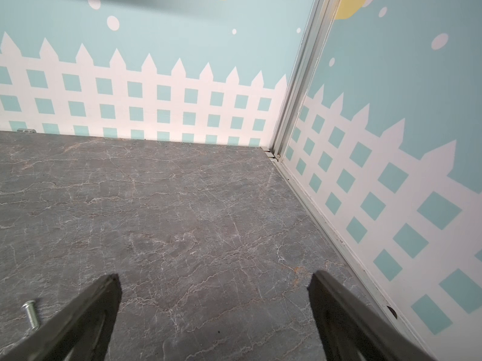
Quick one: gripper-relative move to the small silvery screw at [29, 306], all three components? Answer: 0.163 m left; 0.089 m down; 0.047 m forward
